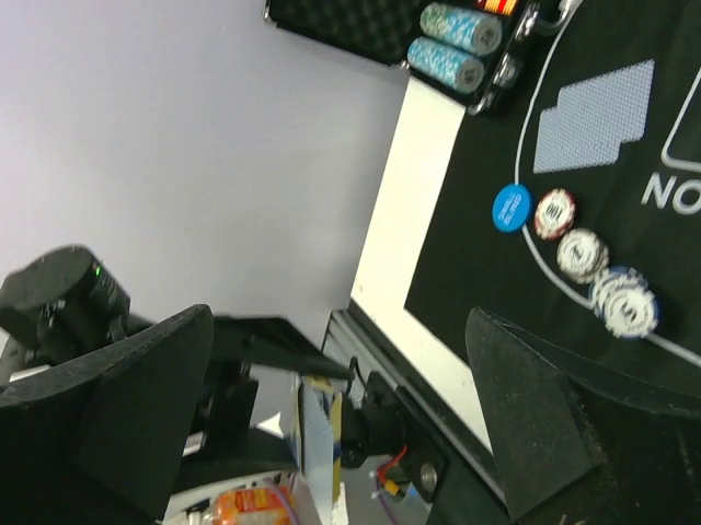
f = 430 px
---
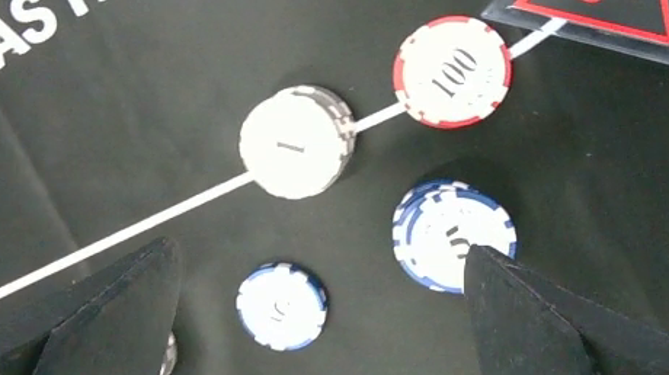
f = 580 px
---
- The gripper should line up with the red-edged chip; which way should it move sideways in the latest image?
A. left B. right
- B
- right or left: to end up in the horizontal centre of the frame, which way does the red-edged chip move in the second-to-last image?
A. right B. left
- B
